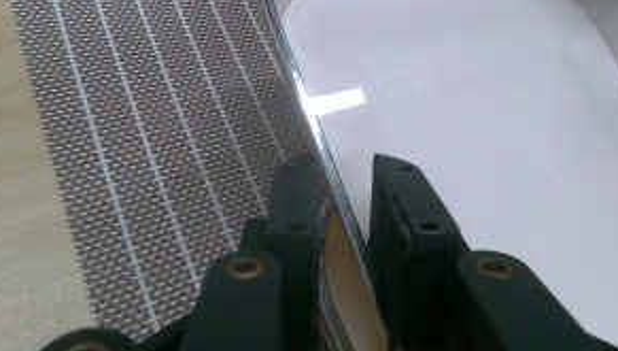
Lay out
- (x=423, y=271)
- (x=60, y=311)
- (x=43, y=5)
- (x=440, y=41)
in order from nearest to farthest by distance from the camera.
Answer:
(x=423, y=271), (x=60, y=311), (x=43, y=5), (x=440, y=41)

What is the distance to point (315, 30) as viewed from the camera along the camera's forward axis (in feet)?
0.477

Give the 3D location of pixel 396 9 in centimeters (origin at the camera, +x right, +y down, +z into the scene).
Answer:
(3.1, -5.9, 16.2)

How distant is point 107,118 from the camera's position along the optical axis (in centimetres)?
13.4

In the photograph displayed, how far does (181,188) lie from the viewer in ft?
0.433

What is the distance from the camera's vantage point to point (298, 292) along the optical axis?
6.9 cm

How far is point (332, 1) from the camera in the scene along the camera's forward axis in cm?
15.1

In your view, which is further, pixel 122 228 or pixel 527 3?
pixel 527 3

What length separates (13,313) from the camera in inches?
4.16

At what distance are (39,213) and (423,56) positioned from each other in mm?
130

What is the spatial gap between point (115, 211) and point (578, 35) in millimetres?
190

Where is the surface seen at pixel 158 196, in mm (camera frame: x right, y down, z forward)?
(-42, 6, 128)

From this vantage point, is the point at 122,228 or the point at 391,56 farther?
the point at 391,56

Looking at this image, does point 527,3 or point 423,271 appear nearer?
point 423,271

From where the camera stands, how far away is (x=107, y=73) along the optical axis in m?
0.141

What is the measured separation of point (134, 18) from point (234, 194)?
0.235 feet

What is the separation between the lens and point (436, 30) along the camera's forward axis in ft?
0.547

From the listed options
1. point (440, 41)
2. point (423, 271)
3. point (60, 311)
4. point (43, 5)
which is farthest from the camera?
point (440, 41)

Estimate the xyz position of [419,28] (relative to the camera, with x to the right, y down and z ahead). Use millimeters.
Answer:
(39, -53, 164)

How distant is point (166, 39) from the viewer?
0.503 feet

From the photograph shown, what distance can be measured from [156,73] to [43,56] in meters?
0.033

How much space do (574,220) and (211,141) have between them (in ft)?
0.421

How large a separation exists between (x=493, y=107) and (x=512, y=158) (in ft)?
0.065
